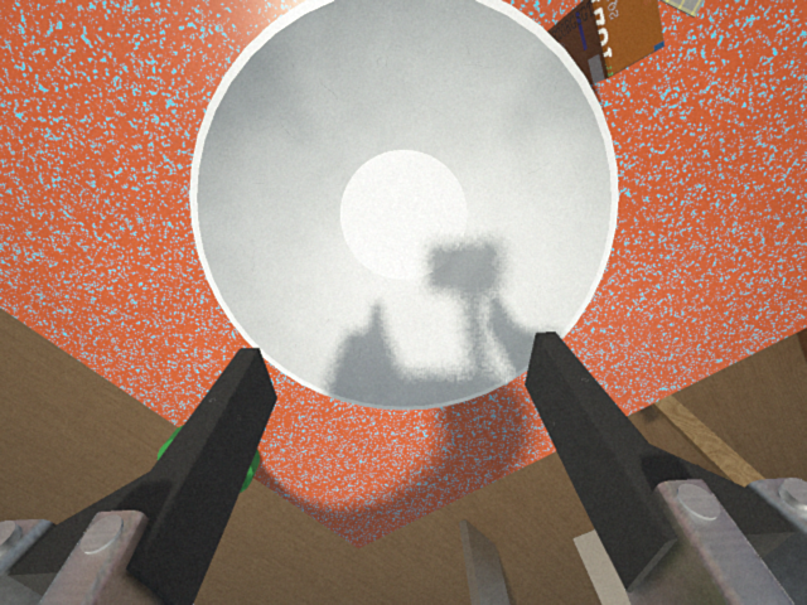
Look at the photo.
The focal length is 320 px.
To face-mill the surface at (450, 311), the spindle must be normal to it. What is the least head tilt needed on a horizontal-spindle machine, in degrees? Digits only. 32
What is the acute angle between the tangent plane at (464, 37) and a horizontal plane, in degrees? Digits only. 62
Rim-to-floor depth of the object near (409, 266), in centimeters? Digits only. 8
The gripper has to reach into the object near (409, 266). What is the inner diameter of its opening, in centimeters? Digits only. 18
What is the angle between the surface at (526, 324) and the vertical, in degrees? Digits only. 28
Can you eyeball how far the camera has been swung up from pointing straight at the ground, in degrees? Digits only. 25
